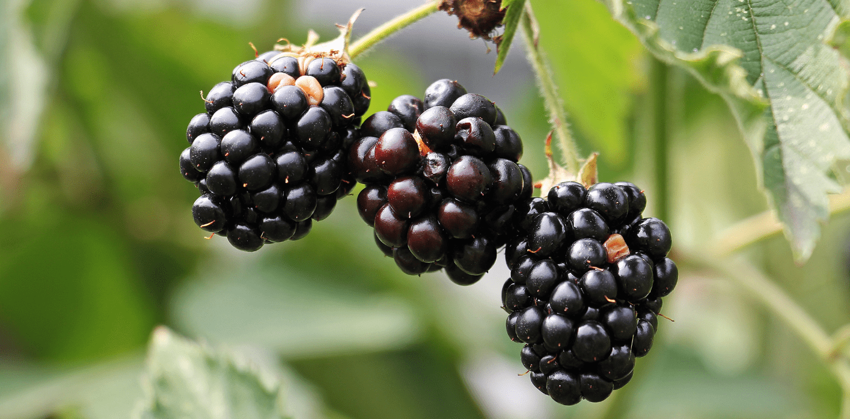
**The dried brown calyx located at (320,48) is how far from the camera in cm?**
11.7

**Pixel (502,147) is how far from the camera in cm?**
10.7

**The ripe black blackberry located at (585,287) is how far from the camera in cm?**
10.1

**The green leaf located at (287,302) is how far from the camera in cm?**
20.7

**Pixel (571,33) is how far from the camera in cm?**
15.9

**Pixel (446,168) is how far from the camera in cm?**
10.5

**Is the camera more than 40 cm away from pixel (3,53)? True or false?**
false

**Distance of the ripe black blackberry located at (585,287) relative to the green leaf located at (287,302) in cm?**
11.6

